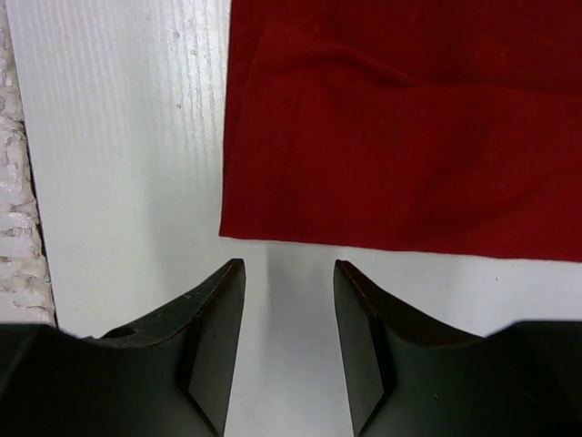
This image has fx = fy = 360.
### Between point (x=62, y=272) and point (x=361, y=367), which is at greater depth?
point (x=62, y=272)

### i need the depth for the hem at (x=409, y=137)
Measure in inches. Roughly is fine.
7 inches

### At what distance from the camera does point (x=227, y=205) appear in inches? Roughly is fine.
7 inches

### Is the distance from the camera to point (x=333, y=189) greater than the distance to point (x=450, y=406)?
yes

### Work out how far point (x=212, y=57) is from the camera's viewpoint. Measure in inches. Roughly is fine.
7 inches

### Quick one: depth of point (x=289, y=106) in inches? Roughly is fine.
7 inches

